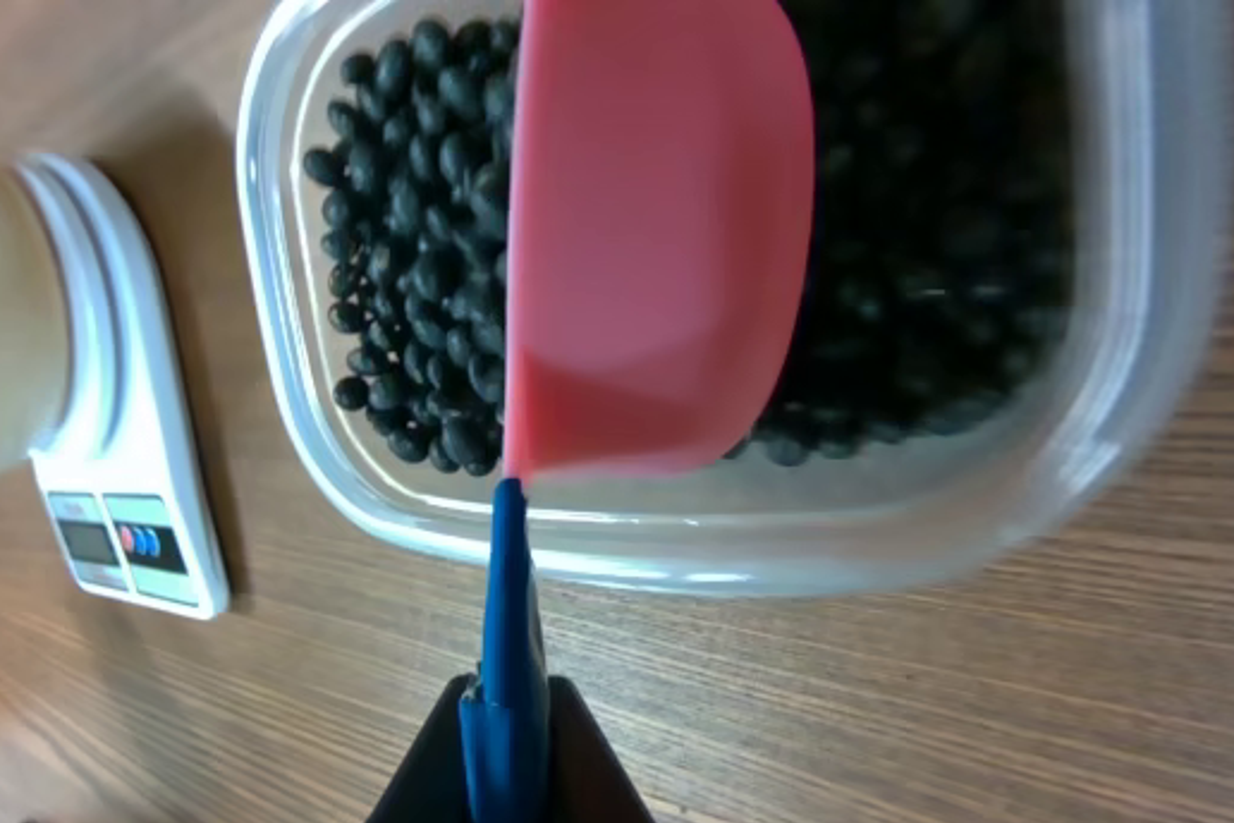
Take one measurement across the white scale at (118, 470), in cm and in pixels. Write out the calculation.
Real span ~ 21.4 cm
Opposite edges: (49, 157), (148, 606)
Apparent span = sqrt((148 - 49)**2 + (606 - 157)**2) = 460 px
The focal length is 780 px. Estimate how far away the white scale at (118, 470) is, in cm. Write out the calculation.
Distance = focal length * real span / apparent span = 780 * 21.4 / 460 = 36.3 cm
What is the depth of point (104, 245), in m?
0.323
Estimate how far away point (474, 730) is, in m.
0.069
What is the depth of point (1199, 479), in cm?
13.5
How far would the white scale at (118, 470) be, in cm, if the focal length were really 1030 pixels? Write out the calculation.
Distance = focal length * real span / apparent span = 1030 * 21.4 / 460 = 47.9 cm
